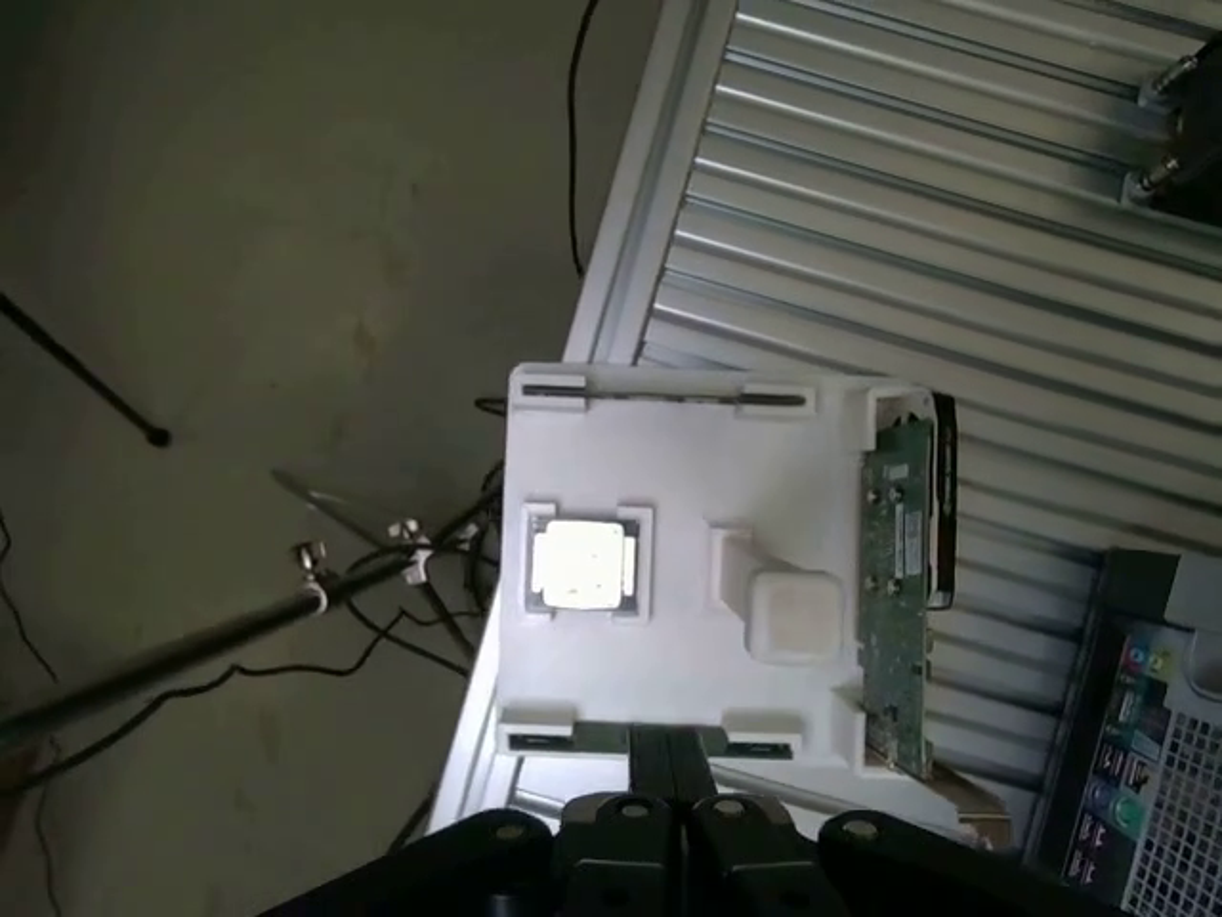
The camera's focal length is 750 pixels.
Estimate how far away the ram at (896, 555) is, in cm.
32.4
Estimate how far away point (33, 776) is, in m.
1.25
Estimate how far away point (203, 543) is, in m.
1.27
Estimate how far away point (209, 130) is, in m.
1.30
